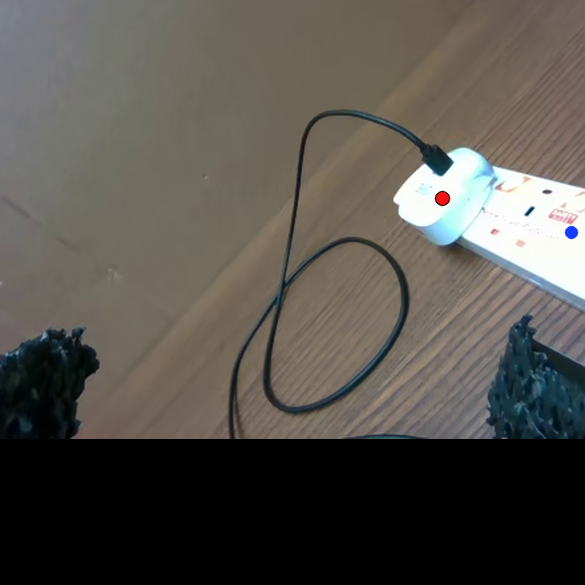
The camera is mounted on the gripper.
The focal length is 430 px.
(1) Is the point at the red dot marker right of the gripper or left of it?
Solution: right
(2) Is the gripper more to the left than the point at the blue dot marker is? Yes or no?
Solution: yes
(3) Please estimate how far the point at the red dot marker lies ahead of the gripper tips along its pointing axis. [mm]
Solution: 200
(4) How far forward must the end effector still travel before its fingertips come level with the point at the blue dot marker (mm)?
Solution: 141
